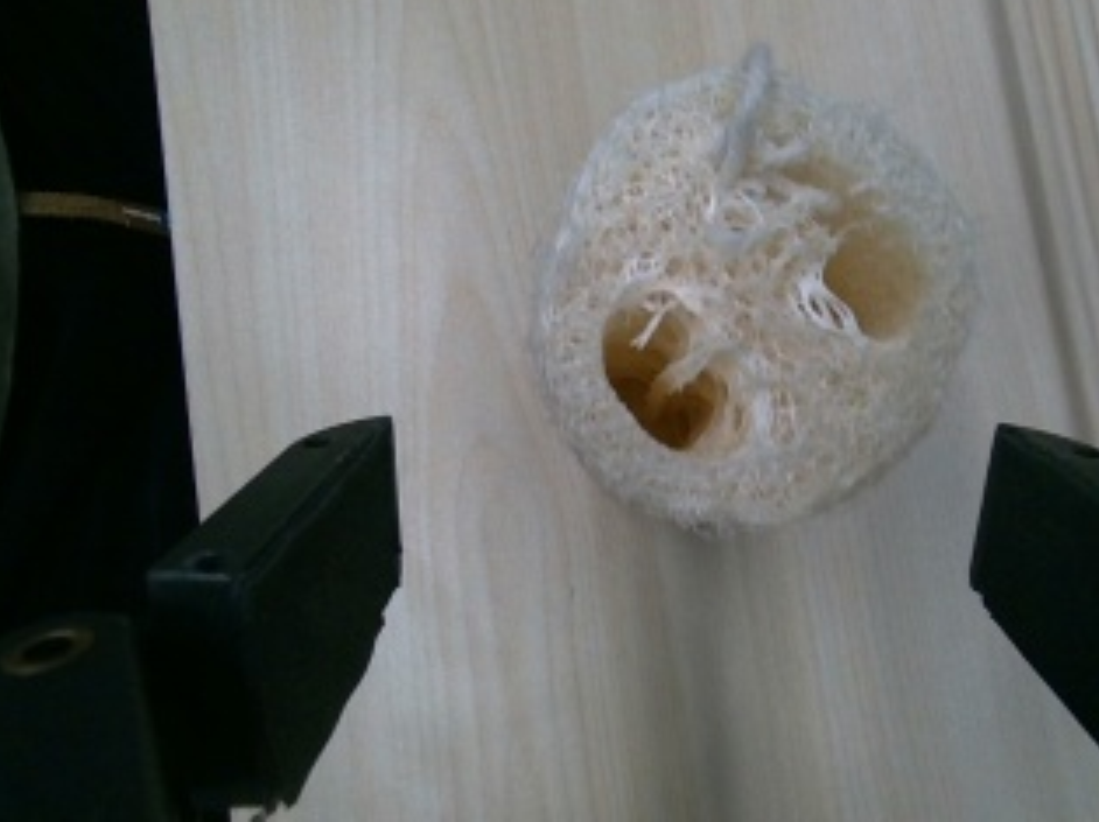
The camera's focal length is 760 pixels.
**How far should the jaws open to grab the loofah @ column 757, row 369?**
About 2 in, judging by the image.

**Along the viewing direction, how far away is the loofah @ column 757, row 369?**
Approximately 4 in.

